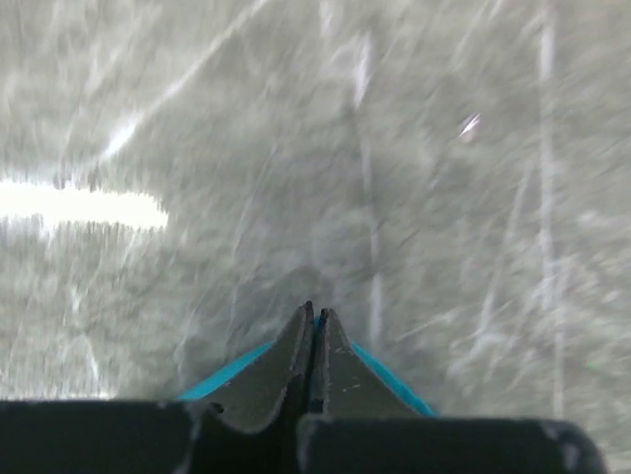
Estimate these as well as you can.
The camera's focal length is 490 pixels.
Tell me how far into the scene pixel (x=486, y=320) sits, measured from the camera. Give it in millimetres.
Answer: 249 millimetres
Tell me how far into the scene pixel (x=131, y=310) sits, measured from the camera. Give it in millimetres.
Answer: 209 millimetres
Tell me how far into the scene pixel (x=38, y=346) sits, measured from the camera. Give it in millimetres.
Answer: 201 millimetres
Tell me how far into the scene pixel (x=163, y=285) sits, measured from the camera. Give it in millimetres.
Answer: 211 millimetres
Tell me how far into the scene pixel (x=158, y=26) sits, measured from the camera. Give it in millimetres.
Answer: 205 millimetres
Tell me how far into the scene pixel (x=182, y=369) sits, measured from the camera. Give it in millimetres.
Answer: 215 millimetres
